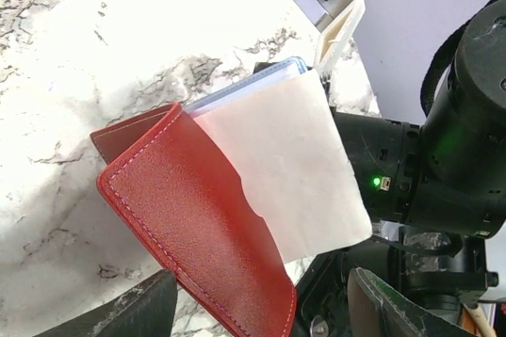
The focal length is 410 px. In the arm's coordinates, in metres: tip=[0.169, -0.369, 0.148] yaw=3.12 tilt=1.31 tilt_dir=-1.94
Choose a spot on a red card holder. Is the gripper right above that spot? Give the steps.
Red card holder: at (170, 180)
Where the gripper would land: (227, 283)
Offset right in the image ≈ -0.028 m
Offset up in the image ≈ 0.035 m
Image right, in the arm's axes = (cos(yaw), sin(yaw)) = (cos(3.12), sin(3.12)) = (-1.000, 0.022)
Image up, in the arm's axes = (-sin(yaw), cos(yaw)) = (-0.022, -1.000)
Move = offset right × image right + offset up × image up = -0.028 × (-1.000, 0.022) + 0.035 × (-0.022, -1.000) = (0.027, -0.036) m
New position = tip + move = (0.169, -0.369) + (0.027, -0.036) = (0.196, -0.405) m
Distance to move = √(0.027² + (-0.036)²) = 0.045 m
Lined up (within 0.02 m)? 0.045 ≥ 0.02, so no
